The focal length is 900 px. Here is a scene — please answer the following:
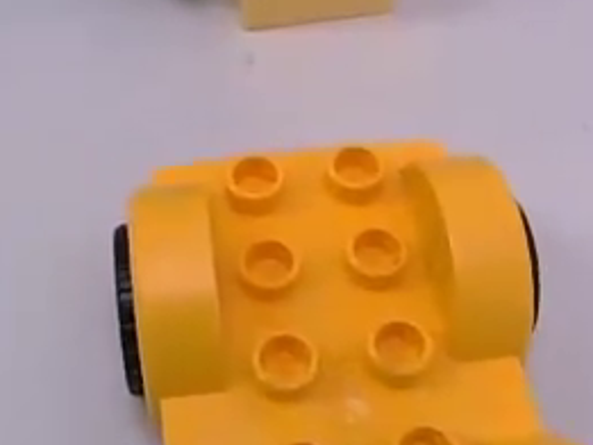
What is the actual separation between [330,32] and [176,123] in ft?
0.136

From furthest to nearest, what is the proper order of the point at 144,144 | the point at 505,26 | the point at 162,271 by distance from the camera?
the point at 505,26 → the point at 144,144 → the point at 162,271

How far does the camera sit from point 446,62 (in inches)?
7.57

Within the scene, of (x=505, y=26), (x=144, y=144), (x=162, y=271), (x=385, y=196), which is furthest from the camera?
(x=505, y=26)

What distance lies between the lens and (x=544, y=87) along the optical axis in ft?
0.620

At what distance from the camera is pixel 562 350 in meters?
0.152

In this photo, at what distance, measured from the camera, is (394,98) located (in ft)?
0.608

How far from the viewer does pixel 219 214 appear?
140 mm

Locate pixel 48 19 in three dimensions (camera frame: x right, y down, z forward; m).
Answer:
(-0.054, -0.044, 0.196)

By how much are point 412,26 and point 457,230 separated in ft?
0.276

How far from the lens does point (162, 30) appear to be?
0.195 metres

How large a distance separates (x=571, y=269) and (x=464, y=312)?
0.047 meters

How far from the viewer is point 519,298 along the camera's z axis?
12.5 centimetres

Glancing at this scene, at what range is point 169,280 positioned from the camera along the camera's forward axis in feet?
0.396

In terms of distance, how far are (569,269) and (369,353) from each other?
56mm

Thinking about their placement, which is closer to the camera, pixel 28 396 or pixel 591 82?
pixel 28 396

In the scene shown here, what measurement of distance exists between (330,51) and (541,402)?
8.8 centimetres

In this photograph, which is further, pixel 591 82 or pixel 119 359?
pixel 591 82

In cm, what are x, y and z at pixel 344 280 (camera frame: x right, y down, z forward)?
(0.7, 0.9, 13.4)

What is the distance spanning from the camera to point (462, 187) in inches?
5.18

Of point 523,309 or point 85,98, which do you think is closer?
point 523,309

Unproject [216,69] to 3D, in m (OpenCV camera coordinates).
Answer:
(-0.017, -0.032, 0.189)
